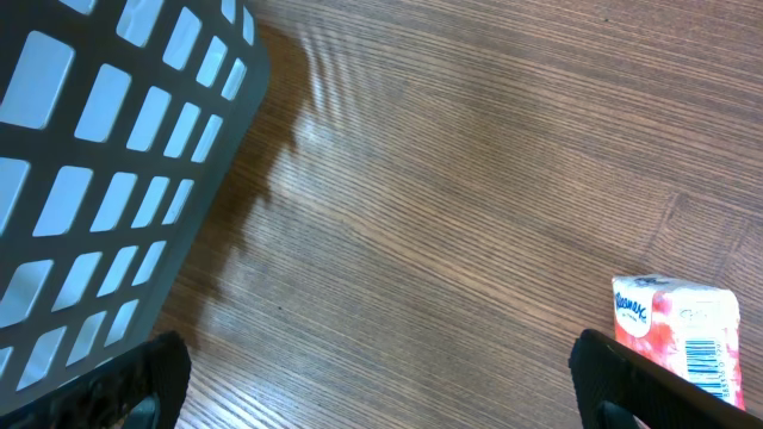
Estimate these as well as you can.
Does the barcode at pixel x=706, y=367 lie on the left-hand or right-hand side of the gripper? Hmm, right.
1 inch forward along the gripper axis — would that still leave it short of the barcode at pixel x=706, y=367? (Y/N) Y.
